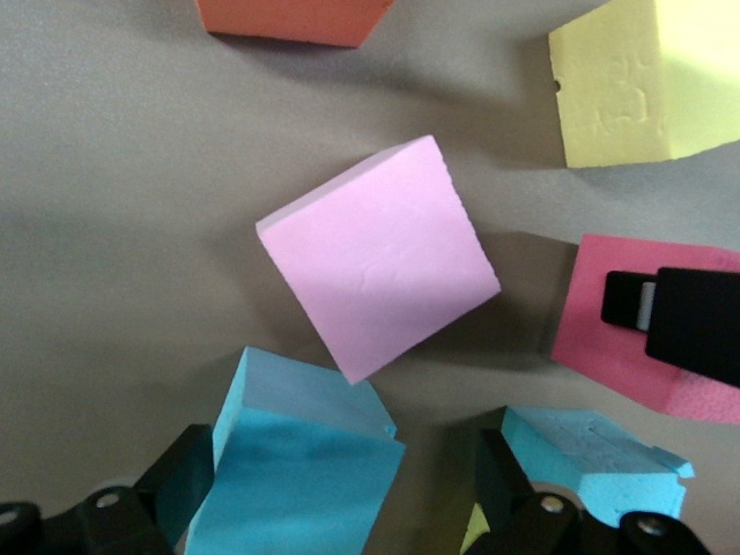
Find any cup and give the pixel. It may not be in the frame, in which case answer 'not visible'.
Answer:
not visible
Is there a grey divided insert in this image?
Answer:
No
